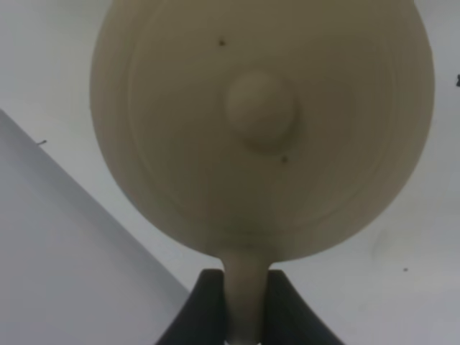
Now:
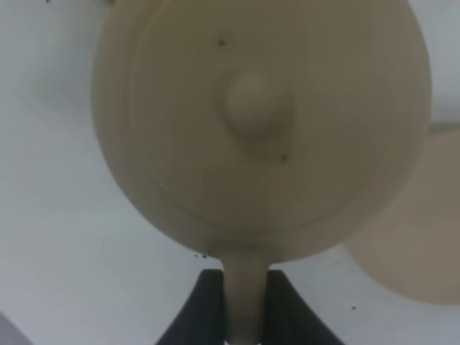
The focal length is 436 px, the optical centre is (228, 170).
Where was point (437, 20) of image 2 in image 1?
out of view
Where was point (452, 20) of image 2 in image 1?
out of view
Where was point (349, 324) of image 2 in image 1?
out of view
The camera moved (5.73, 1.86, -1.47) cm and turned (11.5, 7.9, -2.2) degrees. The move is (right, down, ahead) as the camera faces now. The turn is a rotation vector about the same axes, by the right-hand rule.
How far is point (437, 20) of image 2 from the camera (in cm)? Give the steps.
Same point in image 1: out of view, so can't triangulate
Estimated depth ~ 18.2 cm
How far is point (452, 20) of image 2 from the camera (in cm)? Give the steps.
Same point in image 1: out of view, so can't triangulate
Estimated depth ~ 18.1 cm
